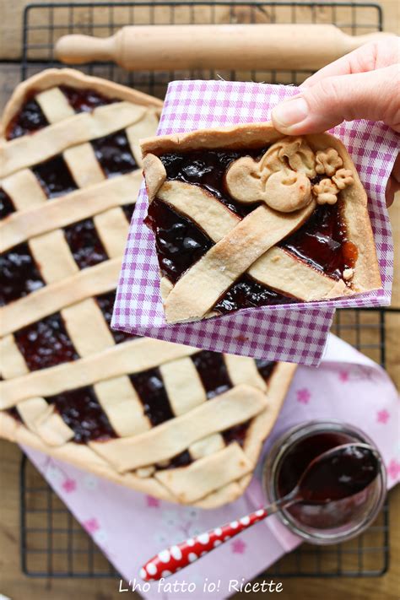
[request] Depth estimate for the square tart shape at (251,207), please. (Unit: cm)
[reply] 50.4
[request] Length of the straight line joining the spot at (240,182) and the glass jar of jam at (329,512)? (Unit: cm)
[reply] 25.2
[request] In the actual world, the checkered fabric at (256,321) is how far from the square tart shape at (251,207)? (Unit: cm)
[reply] 8.2
